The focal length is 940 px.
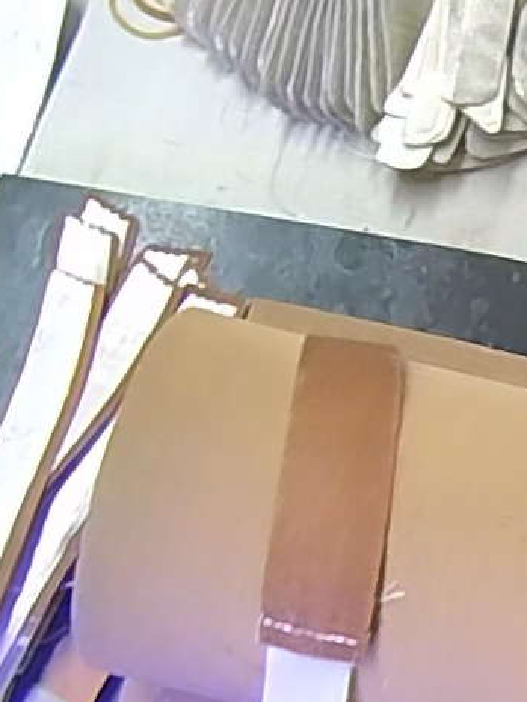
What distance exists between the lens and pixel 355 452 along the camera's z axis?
0.685 ft

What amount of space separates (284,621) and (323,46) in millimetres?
238

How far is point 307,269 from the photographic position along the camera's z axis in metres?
0.35

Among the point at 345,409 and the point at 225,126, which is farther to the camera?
the point at 225,126

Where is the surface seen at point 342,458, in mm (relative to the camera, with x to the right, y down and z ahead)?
(18, 24, 208)

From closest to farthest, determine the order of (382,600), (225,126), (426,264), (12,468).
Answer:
1. (382,600)
2. (12,468)
3. (426,264)
4. (225,126)

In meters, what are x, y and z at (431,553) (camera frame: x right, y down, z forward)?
(0.036, 0.044, 0.202)

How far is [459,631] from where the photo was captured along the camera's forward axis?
0.659ft

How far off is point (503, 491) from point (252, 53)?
232mm

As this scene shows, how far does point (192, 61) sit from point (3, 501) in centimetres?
20.4

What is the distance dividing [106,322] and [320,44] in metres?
0.14

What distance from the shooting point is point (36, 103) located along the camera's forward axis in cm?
39.8

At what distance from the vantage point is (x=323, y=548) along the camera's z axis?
0.665ft

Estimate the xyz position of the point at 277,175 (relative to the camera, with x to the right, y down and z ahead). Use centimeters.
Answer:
(0.6, -7.2, 38.8)

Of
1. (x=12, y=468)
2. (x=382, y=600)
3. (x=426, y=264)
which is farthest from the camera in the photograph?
(x=426, y=264)

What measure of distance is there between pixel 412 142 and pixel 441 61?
0.03 metres

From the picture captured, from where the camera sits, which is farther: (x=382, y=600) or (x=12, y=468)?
(x=12, y=468)

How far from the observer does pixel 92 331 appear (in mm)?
339

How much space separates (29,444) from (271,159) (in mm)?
156

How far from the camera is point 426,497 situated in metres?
0.20

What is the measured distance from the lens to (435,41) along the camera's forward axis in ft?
1.19

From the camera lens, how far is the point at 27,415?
32.1 centimetres

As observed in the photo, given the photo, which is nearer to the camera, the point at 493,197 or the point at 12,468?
the point at 12,468
